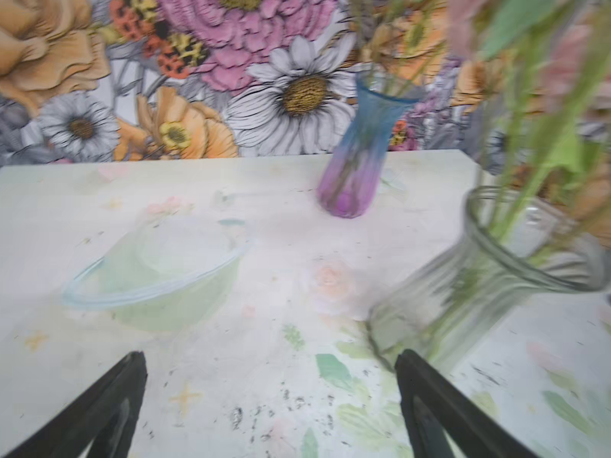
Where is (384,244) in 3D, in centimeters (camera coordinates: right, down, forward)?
(13.8, 2.4, 49.1)

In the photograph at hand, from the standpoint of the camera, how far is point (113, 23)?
35.9 cm

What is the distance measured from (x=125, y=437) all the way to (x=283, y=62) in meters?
0.557

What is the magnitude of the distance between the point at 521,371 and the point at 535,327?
90 mm

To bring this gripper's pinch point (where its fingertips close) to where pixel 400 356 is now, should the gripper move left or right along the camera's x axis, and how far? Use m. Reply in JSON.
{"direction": "right", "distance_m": 0.048}

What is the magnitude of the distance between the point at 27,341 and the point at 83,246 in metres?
0.131

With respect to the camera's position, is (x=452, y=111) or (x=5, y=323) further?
(x=452, y=111)

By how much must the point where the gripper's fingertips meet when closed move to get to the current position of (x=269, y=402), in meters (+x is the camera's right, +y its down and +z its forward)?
(-0.028, 0.132, 0.193)

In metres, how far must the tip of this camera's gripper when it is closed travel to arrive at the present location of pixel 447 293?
0.221

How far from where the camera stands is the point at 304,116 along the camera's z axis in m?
0.592

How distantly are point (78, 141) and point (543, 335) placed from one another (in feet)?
2.802

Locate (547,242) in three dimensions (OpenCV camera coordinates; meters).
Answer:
(0.198, 0.010, 0.242)

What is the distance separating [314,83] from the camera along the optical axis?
0.546 meters

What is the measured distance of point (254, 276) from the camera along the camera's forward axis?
0.385 m

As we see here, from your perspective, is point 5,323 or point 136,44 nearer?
point 5,323

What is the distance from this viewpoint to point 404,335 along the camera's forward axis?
1.033ft

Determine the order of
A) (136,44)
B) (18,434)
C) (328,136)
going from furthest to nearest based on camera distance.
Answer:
(328,136)
(136,44)
(18,434)

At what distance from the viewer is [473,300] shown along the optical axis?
247mm

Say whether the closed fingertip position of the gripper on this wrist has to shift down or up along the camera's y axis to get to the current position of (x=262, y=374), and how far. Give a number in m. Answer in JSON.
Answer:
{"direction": "down", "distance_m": 0.112}

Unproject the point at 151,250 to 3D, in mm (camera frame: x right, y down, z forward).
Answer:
(-237, 31, 367)

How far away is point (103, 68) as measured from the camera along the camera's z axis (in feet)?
1.280

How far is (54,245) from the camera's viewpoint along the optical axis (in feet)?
1.101

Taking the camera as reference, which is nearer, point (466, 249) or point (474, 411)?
point (474, 411)

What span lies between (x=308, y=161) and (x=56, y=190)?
0.505 meters

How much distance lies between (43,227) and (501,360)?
69.1 centimetres

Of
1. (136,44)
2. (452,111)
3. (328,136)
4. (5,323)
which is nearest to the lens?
(5,323)

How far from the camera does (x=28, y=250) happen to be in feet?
1.057
